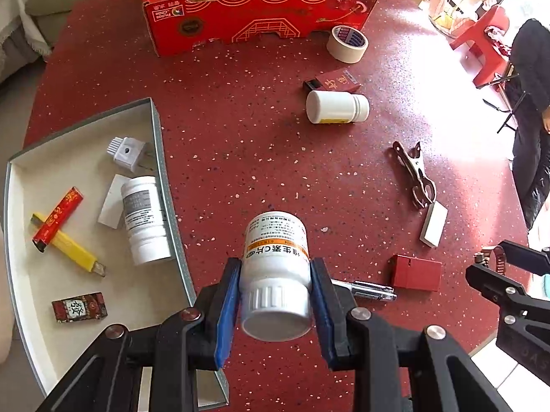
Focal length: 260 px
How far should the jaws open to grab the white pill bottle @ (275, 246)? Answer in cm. 2.9 cm
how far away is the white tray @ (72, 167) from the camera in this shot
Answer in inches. 8.6 in
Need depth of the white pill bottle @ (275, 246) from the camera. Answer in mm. 109 mm
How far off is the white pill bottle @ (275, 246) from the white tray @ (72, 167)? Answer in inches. 10.1 in
